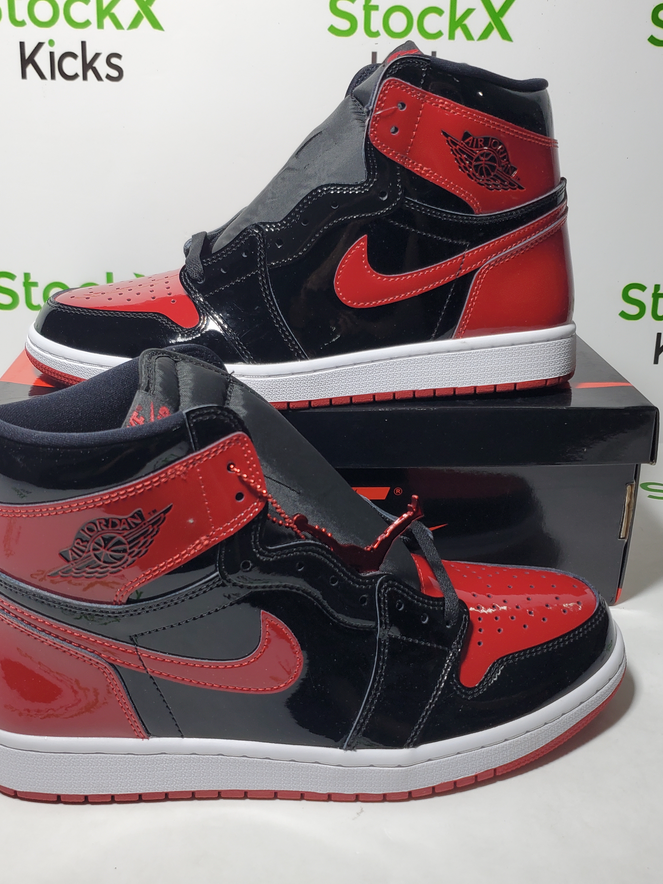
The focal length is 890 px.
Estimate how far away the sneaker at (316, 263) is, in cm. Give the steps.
Edge pixels: (27, 332), (571, 291)
Physical span across the line of sight: about 28.5 cm
Span in pixels = sqrt((571 - 27)^2 + (332 - 291)^2) = 546 px
Distance from the camera = focal length * physical span / span in pixels = 890 * 28.5 / 546 = 46.5 cm
